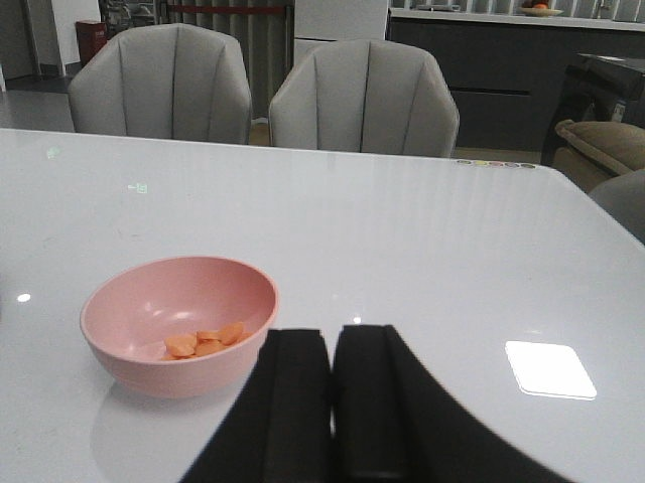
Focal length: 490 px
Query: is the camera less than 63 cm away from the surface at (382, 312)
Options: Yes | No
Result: Yes
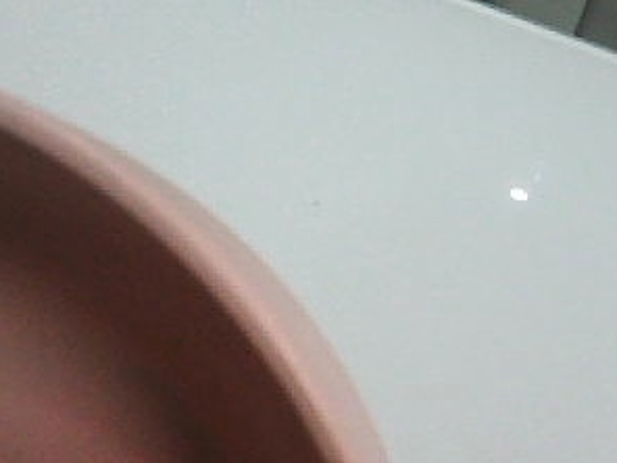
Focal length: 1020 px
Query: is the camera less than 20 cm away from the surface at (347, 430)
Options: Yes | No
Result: Yes
